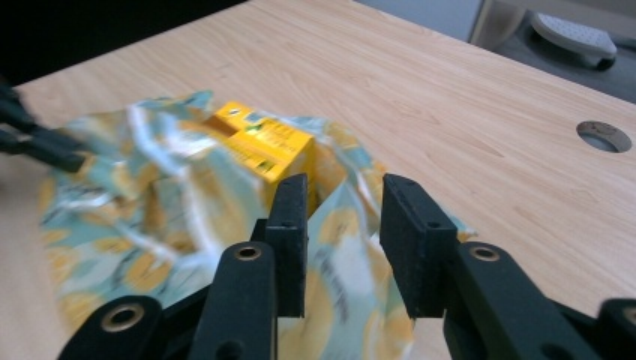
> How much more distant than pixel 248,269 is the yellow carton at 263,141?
11.8cm
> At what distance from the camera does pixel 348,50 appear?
45.9cm
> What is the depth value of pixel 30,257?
25.6cm
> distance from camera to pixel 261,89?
40.0cm
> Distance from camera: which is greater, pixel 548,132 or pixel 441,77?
Pixel 441,77
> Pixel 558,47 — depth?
155.1cm
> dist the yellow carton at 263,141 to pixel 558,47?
191.3cm
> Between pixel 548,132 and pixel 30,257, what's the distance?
49.4cm
